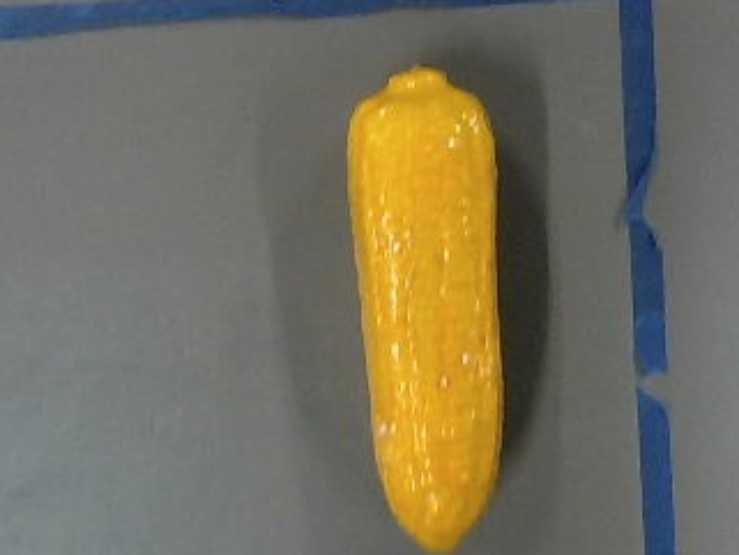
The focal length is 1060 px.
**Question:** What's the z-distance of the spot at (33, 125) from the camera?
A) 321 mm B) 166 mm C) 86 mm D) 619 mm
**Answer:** A

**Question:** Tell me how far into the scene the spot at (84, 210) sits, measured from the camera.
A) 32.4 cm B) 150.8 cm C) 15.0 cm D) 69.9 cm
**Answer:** A

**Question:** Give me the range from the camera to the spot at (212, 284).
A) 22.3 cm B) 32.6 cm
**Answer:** B

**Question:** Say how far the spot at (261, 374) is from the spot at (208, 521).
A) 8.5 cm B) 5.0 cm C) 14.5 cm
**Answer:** B

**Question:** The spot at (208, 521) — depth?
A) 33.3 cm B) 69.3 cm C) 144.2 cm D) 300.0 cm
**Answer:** A

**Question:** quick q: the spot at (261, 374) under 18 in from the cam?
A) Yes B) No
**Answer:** A

